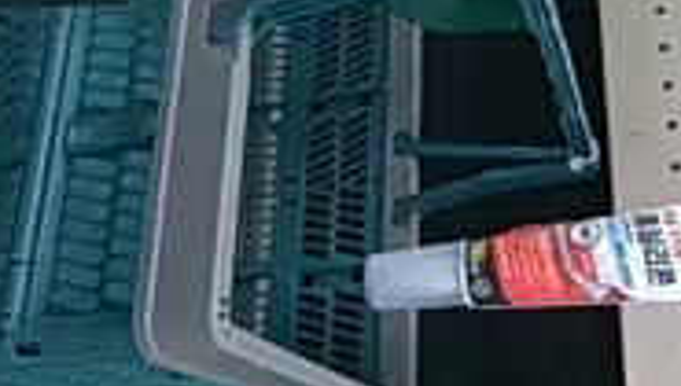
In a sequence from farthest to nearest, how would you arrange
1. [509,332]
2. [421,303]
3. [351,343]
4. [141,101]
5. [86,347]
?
[509,332] > [351,343] > [421,303] > [141,101] > [86,347]

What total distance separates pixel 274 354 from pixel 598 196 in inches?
11.00

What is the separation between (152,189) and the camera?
12.20 inches

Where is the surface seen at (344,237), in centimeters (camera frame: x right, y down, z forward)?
(0.4, 2.9, 51.5)

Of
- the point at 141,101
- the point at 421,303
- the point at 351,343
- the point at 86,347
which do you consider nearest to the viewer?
the point at 86,347

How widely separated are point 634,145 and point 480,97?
138 mm

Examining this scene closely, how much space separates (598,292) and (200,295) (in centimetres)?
18.8

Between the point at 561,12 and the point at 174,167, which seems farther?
the point at 561,12

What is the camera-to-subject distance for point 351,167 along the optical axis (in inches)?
20.78

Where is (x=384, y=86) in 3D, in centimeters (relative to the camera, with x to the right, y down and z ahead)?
(3.1, -6.9, 53.6)

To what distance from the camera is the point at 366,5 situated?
565 millimetres

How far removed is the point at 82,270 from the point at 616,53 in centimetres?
36.2

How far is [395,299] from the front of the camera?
40.5 cm

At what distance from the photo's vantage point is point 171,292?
291 millimetres

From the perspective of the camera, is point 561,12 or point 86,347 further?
point 561,12

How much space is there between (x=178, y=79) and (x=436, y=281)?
15.2cm

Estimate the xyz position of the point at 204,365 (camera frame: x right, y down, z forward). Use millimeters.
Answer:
(-47, 62, 293)

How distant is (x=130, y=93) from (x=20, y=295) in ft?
0.301

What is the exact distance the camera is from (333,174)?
0.530 meters

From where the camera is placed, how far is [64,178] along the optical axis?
35.4 cm

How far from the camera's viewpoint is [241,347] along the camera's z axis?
29.2 cm

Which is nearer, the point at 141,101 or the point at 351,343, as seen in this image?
the point at 141,101

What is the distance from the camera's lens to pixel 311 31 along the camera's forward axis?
57.9 centimetres
